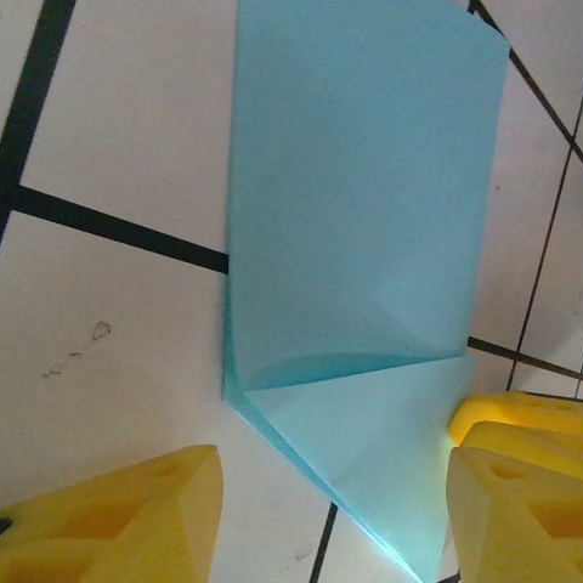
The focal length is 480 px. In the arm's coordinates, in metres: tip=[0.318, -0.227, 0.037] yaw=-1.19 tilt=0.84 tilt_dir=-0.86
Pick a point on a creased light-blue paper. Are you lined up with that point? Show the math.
Creased light-blue paper: pixel (367, 100)
Where the gripper would land if lowered vertically: (249, 424)
Offset right in the image ≈ 0.039 m
Offset up in the image ≈ 0.075 m
Image right, in the arm's axes = (cos(yaw), sin(yaw)) = (cos(-1.19), sin(-1.19)) = (0.372, -0.928)
Image up, in the arm's axes = (-sin(yaw), cos(yaw)) = (0.928, 0.372)
Move = offset right × image right + offset up × image up = 0.039 × (0.372, -0.928) + 0.075 × (0.928, 0.372) = (0.084, -0.008) m
Goal = tip + move = (0.318, -0.227) + (0.084, -0.008) = (0.402, -0.235) m
Distance to move = √(0.084² + (-0.008)²) = 0.084 m
Lined up (within 0.02 m)? 0.084 ≥ 0.02, so no
